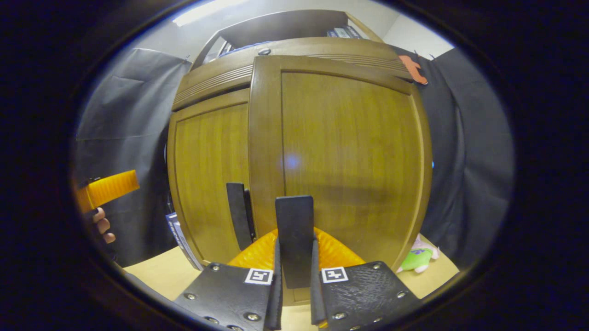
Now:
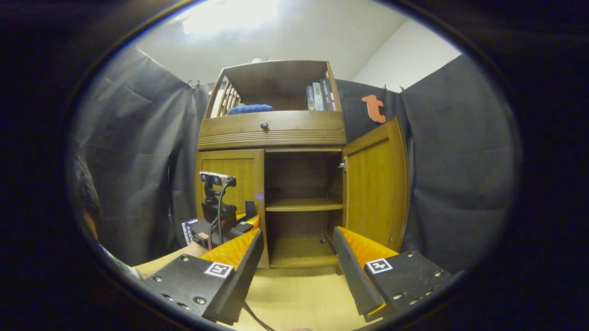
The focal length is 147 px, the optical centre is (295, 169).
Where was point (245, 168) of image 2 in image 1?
[232, 121]
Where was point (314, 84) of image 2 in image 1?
[337, 30]
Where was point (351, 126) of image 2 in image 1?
hidden
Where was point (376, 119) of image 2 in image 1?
[418, 80]
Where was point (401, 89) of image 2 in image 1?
[432, 57]
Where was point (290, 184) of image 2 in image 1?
hidden
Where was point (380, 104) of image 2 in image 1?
[417, 66]
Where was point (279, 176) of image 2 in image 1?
hidden
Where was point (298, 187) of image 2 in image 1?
hidden
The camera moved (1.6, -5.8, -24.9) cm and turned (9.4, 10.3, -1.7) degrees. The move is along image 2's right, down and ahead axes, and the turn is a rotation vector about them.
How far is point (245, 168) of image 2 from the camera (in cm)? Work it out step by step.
In image 1: (232, 121)
Lens distortion: too large to triangulate
Depth ≈ 47.3 cm
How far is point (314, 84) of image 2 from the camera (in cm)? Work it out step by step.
In image 1: (337, 30)
Lens distortion: too large to triangulate
Depth ≈ 65.8 cm
